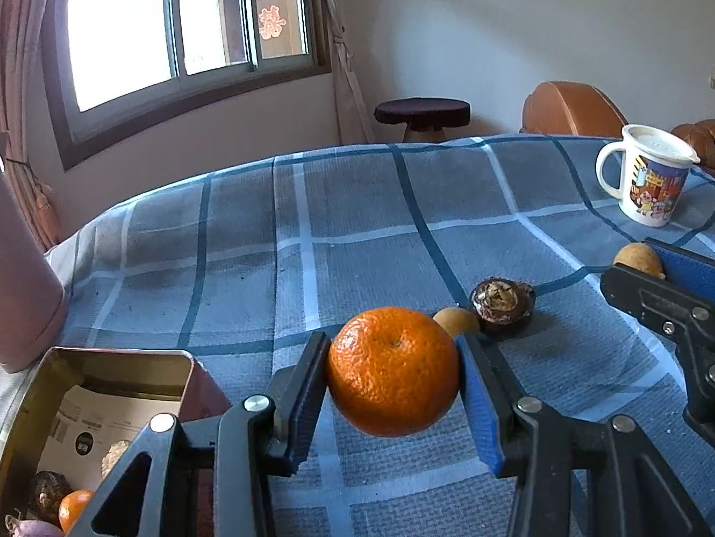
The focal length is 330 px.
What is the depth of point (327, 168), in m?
0.32
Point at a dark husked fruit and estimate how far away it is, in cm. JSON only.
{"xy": [502, 301], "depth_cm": 19.0}
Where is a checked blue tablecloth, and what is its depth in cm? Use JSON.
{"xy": [332, 218], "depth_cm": 30.2}
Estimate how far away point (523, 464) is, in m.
0.06
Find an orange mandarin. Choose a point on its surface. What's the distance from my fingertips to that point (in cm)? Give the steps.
Where the fingertips would meet: pixel (388, 341), depth ≈ 13.1 cm
Orange mandarin: pixel (393, 371), depth ≈ 9.5 cm
Forward = object depth − fingertip depth = 9.5 − 13.1 = -3.6 cm
Right of the fingertips ≈ 0.2 cm
Down from the fingertips ≈ 0.0 cm
Straight-line distance = √(forward² + right² + down²) = √((-3.6)² + 0.2² + 0.0²) = 3.6 cm
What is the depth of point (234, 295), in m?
0.24
